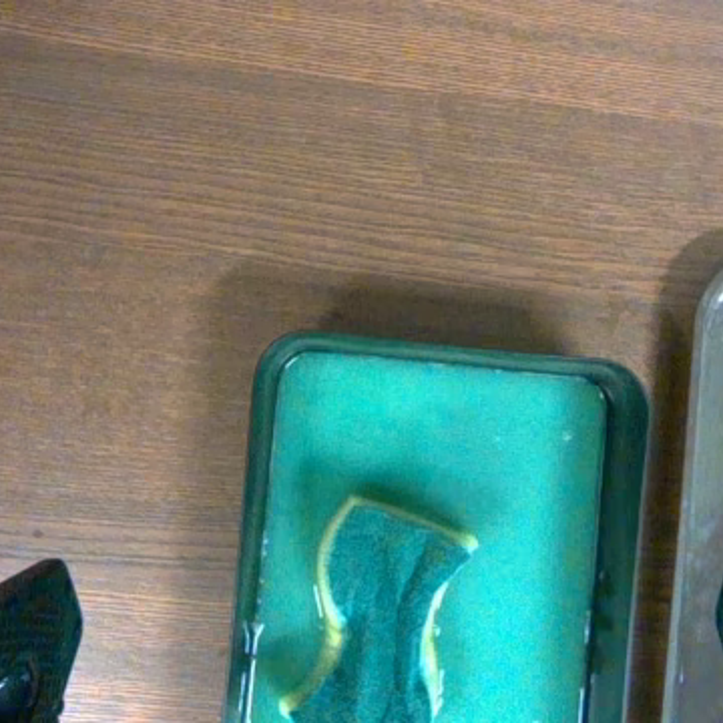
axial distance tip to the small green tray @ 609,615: 17cm.
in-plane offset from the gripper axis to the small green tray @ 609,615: Right: 10cm, down: 18cm.
